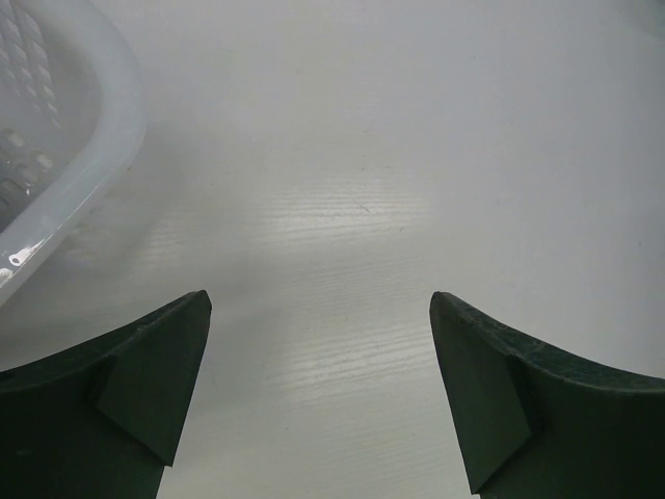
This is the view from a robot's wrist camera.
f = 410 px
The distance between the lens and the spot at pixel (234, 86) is 9.6 inches.
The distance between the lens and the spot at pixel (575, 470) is 2.6 inches.
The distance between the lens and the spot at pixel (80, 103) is 6.0 inches.
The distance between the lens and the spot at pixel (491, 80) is 12.1 inches.
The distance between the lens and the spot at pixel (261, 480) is 9.7 inches.
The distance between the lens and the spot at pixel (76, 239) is 8.4 inches.
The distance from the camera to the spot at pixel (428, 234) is 11.3 inches.
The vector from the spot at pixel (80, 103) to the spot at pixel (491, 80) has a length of 10.9 inches.
